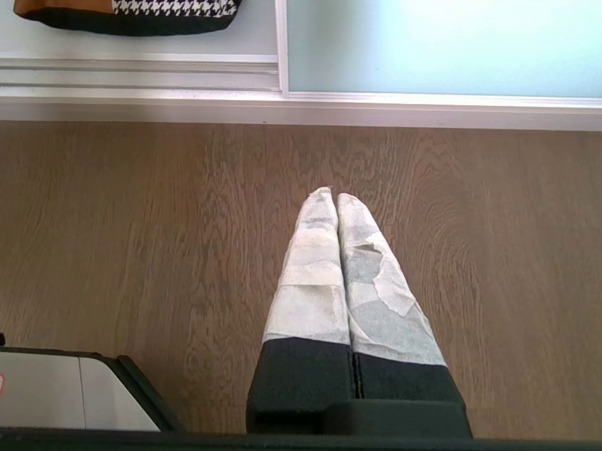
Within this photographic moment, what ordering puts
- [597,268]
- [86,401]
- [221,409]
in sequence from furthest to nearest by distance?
1. [597,268]
2. [221,409]
3. [86,401]

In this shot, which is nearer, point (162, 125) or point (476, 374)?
point (476, 374)

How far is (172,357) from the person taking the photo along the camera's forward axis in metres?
0.69

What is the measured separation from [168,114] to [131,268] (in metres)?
0.32

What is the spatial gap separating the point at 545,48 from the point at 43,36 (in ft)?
3.11

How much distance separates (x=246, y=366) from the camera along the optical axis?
0.69 metres

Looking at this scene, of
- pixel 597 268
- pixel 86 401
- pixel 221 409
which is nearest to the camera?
pixel 86 401

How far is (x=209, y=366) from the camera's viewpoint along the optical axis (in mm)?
684

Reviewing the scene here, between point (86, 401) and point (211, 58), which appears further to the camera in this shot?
point (211, 58)

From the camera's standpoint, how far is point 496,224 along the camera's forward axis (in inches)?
30.97

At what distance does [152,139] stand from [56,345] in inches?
16.77

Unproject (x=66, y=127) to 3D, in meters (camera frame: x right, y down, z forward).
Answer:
(-0.489, -0.204, 0.831)

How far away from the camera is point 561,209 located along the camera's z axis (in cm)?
80.2

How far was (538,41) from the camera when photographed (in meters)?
0.65

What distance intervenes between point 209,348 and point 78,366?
270 millimetres

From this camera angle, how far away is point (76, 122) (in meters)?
0.83

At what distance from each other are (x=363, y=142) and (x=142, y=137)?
456mm

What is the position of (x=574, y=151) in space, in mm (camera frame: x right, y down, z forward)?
(571, -154, 842)

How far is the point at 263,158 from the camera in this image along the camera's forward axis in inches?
32.27

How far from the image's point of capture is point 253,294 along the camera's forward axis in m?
0.73

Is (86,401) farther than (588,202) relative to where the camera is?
No

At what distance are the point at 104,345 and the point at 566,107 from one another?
38.18 inches

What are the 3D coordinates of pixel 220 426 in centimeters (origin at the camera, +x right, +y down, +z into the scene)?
(-13.0, 32.5, 64.9)
